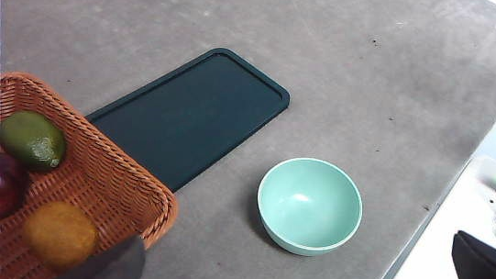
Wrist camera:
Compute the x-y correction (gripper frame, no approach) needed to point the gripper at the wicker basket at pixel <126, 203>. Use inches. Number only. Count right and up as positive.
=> [-8, -6]
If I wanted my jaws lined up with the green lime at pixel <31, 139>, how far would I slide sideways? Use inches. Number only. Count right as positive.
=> -11
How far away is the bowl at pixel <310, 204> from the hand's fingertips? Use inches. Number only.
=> 16
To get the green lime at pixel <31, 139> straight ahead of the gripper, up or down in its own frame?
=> down
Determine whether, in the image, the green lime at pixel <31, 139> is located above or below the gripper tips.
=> above
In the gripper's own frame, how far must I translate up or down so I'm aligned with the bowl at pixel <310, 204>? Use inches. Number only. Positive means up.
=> -7
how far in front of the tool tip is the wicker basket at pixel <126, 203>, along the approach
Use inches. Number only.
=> 12
